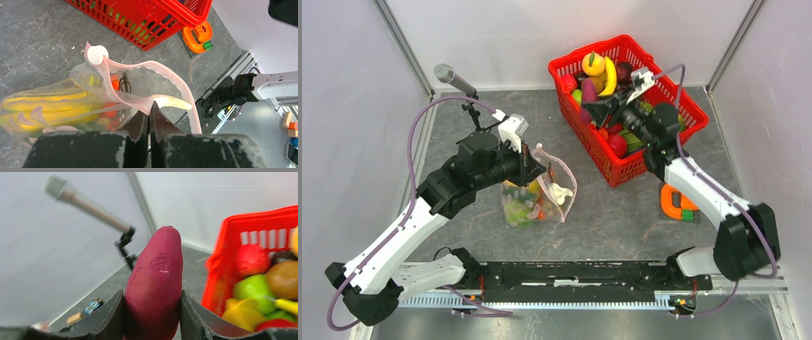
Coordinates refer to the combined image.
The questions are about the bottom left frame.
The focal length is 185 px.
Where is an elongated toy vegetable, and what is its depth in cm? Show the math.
Position in the image: (156, 276)
Edges: (125, 291), (181, 294)
Size in pixels = sqrt((181 - 125)**2 + (294 - 291)**2) = 56 px
Actual size ~ 3.8 cm
Distance from the camera = focal length * actual size / size in pixels = 185 * 3.8 / 56 = 12.6 cm
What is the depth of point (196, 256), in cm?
69.5
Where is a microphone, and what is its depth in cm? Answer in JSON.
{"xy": [86, 205], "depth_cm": 41.9}
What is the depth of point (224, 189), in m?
0.51
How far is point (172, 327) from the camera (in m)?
0.13
